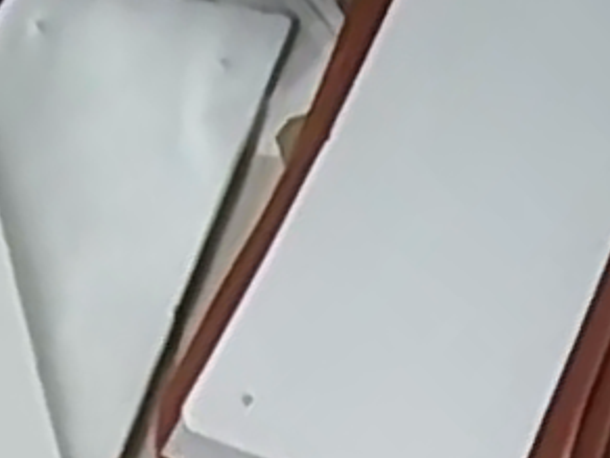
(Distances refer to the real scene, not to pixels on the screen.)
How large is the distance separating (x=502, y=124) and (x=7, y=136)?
0.176 meters

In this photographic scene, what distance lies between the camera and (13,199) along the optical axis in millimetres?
532

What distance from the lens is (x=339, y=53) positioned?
21.70 inches

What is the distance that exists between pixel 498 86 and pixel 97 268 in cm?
15.4

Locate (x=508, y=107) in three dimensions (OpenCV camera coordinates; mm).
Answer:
(73, -44, 528)

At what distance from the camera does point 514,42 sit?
0.537 meters

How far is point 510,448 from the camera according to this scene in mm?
458

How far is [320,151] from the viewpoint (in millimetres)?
533

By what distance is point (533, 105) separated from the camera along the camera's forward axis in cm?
52.7

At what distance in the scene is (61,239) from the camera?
1.714 ft

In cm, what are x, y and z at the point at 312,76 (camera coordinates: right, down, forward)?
(0.3, -5.6, 54.9)

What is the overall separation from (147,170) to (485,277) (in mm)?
129

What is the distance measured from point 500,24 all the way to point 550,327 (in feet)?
0.406

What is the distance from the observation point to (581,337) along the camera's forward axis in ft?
1.558

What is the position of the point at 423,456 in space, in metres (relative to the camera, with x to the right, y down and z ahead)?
(0.037, 0.071, 0.464)

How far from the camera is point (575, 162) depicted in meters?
0.514
